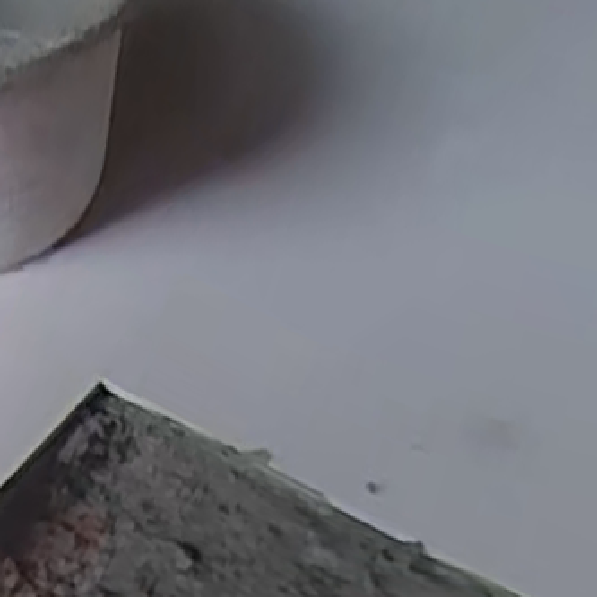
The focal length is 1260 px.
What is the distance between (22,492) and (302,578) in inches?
6.22

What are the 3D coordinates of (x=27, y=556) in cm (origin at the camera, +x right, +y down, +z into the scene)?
(-14.4, 13.8, 65.7)

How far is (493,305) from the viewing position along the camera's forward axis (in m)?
1.080

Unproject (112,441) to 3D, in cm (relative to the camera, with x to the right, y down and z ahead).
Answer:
(-10.5, 8.1, 69.9)

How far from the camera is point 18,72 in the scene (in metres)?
0.611

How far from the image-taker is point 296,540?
656mm

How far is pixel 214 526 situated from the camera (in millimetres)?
654

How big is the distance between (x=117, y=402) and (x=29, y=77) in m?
0.194

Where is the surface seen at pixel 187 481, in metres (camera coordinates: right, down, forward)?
(-0.061, 0.100, 0.681)

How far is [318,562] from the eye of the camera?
0.647 meters

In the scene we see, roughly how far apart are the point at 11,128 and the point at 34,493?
7.69 inches

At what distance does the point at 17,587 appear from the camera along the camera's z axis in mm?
640

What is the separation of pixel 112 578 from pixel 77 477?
0.070 metres

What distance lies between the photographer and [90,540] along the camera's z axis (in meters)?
0.664

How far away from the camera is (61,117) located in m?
0.706

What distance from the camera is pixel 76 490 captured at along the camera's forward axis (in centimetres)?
69.0
